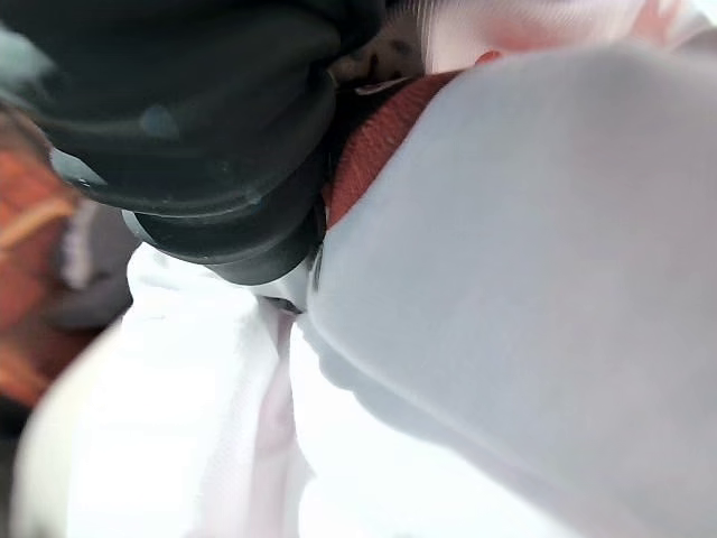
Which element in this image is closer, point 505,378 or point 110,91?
point 110,91

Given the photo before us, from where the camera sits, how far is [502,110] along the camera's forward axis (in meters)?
0.07

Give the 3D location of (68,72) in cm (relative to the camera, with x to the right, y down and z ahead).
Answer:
(-3.9, -3.0, 5.0)

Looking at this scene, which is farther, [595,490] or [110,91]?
[595,490]

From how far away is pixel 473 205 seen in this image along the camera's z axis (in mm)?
74

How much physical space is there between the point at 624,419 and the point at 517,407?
0.02 meters

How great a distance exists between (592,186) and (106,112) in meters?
0.08

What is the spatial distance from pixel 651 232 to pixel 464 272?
3.4 cm

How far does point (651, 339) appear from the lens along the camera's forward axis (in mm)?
66

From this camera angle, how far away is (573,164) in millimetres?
67

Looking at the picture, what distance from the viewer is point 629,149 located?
6.5 centimetres

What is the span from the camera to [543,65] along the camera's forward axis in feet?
0.22

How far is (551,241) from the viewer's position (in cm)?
6.9

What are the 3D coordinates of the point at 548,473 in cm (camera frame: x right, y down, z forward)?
(4.3, 3.9, 7.4)

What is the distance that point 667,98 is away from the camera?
62mm

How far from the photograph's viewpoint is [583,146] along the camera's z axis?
66 mm

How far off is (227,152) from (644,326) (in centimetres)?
8.4

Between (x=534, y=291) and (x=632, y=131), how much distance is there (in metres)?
0.03

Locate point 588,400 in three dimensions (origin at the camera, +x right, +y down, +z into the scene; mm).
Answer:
(48, 22, 69)

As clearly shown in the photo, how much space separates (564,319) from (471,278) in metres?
0.02
